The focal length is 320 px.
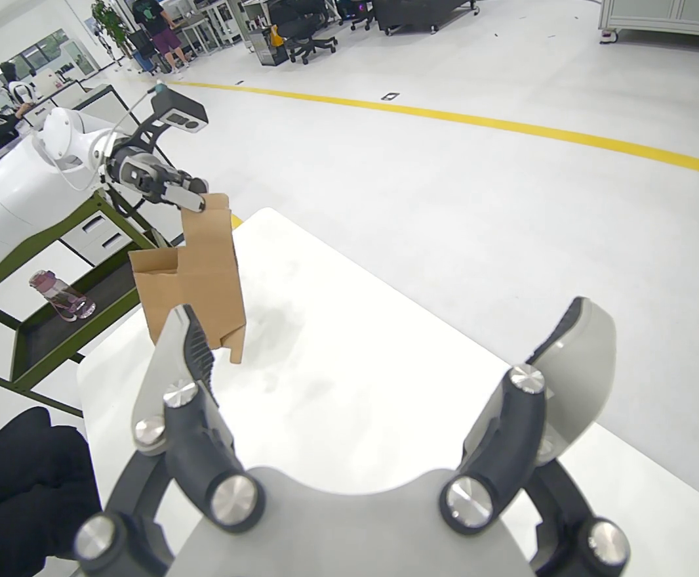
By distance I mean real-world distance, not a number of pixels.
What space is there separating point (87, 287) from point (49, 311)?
0.143 metres

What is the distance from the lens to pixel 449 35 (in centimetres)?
300.2

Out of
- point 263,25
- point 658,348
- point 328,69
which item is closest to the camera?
point 658,348

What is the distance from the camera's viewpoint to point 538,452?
6.4cm

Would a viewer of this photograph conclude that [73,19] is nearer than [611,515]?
No

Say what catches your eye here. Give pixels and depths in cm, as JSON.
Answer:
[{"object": "carton", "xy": [200, 279], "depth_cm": 43.1}]

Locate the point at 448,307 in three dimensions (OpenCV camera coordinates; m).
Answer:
(0.380, 0.074, 1.204)

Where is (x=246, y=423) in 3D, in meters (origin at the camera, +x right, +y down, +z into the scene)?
(-0.166, 0.214, 0.502)

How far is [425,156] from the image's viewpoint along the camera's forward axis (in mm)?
1851

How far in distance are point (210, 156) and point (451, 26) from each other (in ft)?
9.563

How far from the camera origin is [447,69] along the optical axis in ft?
8.269

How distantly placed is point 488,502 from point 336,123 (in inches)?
109.16

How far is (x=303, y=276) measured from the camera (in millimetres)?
645

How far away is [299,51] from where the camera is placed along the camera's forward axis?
3671mm

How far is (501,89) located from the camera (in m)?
2.082

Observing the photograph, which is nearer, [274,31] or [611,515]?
[611,515]

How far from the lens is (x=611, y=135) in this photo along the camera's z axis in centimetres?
149.5

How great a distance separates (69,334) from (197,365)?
1.252 meters
